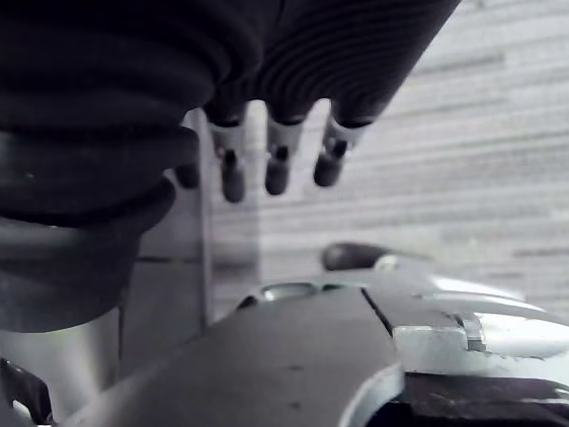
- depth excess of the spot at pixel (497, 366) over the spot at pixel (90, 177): 3 cm.
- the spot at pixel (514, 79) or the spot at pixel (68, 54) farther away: The spot at pixel (514, 79).
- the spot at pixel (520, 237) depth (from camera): 51 cm.
